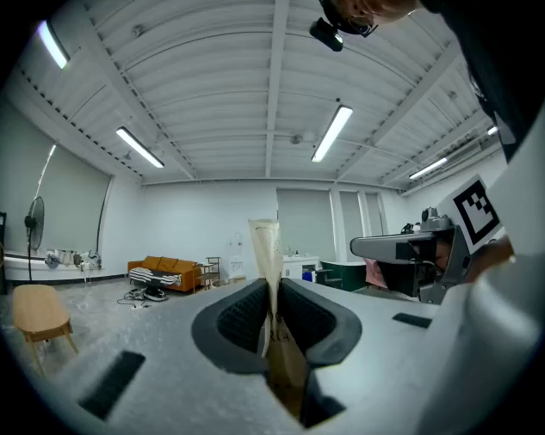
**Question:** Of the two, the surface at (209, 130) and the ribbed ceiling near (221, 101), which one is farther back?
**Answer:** I'd go with the surface at (209, 130).

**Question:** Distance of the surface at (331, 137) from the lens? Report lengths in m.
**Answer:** Approximately 1.73 metres.

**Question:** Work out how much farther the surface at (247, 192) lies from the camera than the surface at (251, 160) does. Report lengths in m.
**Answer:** The surface at (247, 192) is farther by 0.51 metres.

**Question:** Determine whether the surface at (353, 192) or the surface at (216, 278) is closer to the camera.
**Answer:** The surface at (216, 278) is nearer the lens.

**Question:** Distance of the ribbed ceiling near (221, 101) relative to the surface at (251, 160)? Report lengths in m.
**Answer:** The distance is about 1.49 metres.

